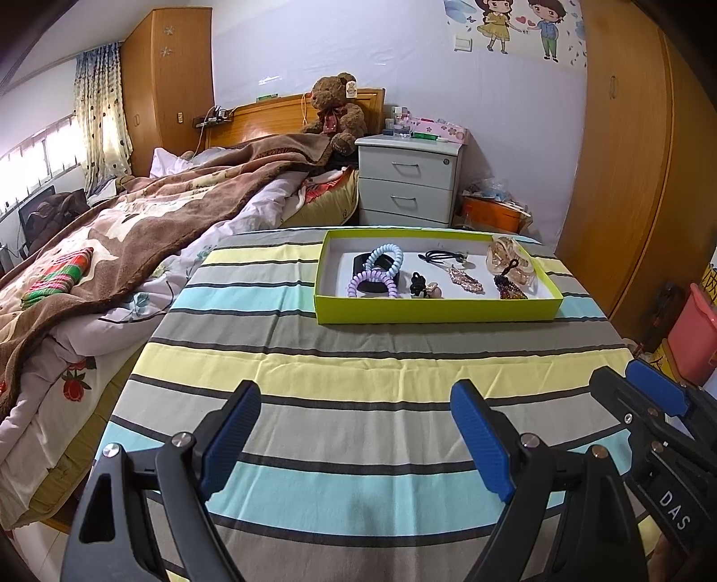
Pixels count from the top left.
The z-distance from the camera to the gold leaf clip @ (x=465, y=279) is 322 mm.
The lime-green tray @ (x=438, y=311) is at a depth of 258 mm.
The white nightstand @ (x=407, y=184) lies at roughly 986 mm from the camera.
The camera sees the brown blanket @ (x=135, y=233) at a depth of 575 mm.
